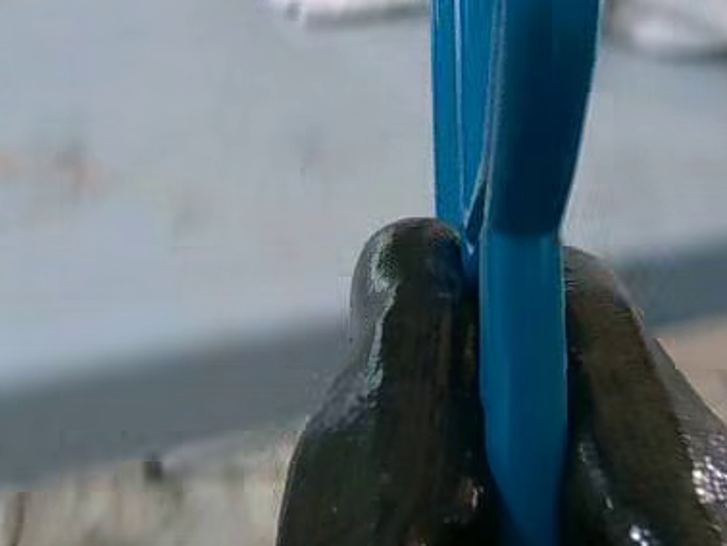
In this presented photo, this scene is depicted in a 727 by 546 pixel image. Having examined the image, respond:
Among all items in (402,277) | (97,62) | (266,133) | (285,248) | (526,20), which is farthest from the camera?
(97,62)

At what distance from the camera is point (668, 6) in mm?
374

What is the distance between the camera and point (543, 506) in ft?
0.199

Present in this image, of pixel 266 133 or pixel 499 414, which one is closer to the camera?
pixel 499 414

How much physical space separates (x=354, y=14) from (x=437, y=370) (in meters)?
0.355

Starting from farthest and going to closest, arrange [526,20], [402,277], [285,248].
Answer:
[285,248] > [402,277] > [526,20]

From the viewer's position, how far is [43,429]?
227 millimetres

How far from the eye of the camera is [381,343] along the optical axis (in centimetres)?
6.8

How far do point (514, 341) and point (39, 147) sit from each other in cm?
26.9

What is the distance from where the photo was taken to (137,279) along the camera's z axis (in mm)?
223

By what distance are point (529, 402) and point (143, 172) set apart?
0.768 ft

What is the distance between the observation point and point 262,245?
0.769 ft

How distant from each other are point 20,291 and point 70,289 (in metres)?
0.013

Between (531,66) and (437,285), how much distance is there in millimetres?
26

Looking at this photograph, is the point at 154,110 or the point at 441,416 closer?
the point at 441,416

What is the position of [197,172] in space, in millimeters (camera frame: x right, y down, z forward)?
(-56, -35, 271)

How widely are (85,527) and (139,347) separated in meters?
0.976

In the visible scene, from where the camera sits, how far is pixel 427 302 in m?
0.072

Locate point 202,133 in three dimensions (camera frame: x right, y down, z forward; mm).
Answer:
(-59, -52, 296)

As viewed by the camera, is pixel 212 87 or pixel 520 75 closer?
pixel 520 75

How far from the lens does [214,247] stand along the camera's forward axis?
0.234 meters

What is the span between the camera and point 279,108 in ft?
1.020

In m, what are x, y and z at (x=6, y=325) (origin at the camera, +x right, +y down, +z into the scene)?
(-0.091, 0.013, 0.211)
